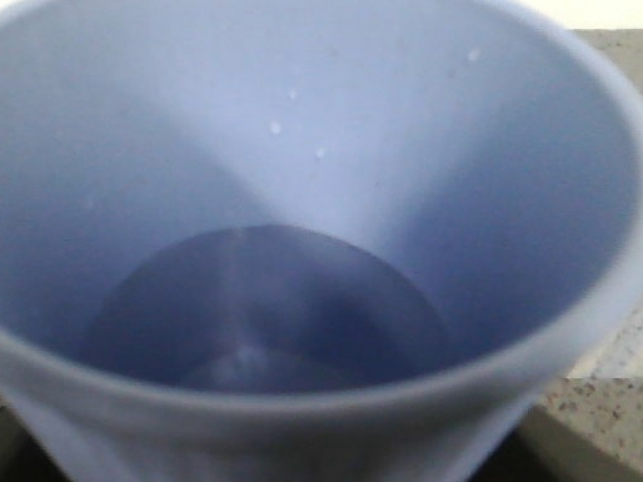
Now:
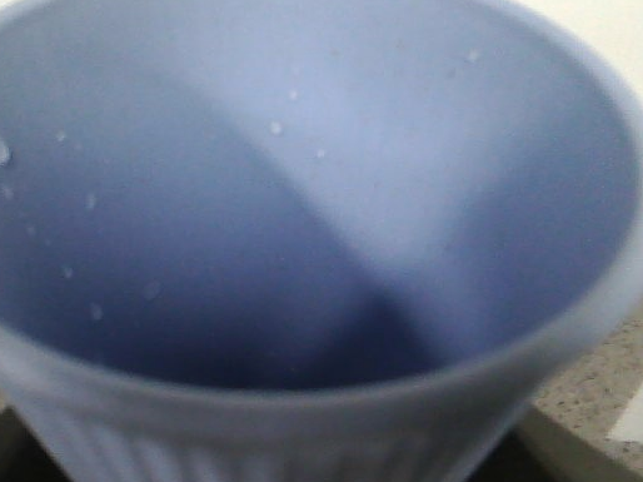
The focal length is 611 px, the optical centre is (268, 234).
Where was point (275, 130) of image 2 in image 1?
moved
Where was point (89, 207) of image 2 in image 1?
moved
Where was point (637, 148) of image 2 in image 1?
moved
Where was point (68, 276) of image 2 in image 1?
moved
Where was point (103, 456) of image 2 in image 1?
on the gripper
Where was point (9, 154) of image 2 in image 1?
moved
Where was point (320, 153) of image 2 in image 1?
moved
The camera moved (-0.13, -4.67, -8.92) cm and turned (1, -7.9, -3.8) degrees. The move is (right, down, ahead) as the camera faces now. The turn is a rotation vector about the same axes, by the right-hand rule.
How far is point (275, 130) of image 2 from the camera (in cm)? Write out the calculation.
Match in image 1: it moved, so can't triangulate
Depth ≈ 11.9 cm
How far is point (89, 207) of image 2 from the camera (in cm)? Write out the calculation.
Match in image 1: it moved, so can't triangulate
Depth ≈ 10.8 cm
